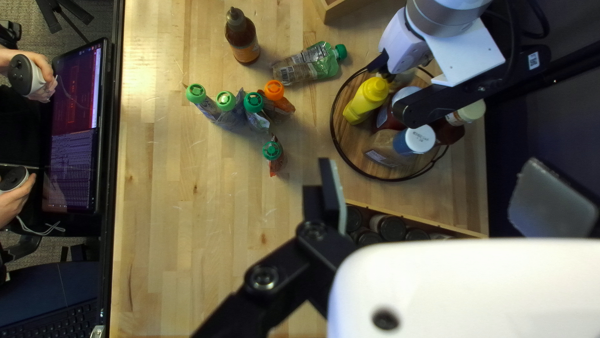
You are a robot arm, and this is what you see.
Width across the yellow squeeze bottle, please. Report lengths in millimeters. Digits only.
42
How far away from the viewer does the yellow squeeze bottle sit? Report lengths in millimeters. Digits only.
523
